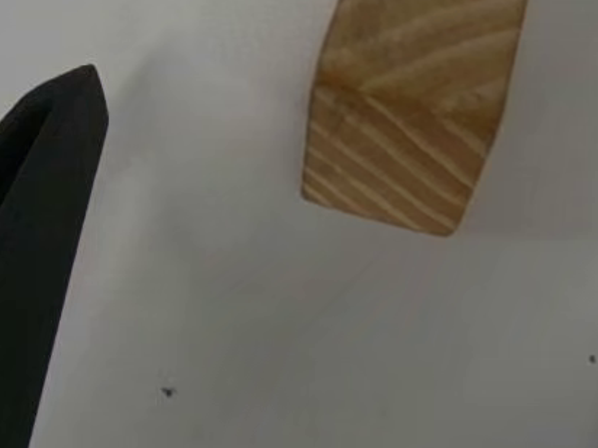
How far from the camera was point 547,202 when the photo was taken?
14.1 cm

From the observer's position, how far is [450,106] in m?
0.12

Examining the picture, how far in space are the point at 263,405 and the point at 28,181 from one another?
73 millimetres

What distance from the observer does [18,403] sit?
96 millimetres

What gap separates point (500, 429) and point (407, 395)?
0.64 inches

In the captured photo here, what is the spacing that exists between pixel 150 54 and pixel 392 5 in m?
0.04

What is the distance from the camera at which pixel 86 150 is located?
0.12 m

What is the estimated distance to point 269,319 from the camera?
0.15 metres

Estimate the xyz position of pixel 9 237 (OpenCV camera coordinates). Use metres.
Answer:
(-0.027, 0.001, 0.092)

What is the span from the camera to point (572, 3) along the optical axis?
13.1 cm

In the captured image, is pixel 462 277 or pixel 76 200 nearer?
pixel 76 200

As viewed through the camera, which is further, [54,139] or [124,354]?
[124,354]

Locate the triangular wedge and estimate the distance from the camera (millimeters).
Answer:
(418, 70), 117 millimeters

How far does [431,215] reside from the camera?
0.14 m

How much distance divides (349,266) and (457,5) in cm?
4.7

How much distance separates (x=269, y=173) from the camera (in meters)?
0.15

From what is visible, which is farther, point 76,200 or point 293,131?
point 293,131

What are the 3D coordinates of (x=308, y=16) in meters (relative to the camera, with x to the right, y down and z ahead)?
(0.002, -0.031, 0.139)
